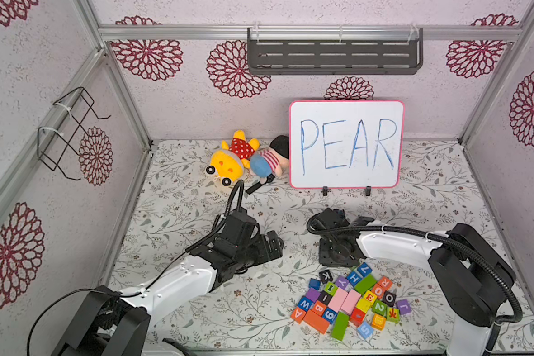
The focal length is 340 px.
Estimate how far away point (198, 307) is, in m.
0.859
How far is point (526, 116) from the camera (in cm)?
97.2
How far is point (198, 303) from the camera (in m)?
0.870
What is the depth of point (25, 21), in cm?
70.9
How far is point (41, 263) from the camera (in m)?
0.761
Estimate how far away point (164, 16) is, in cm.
92.3
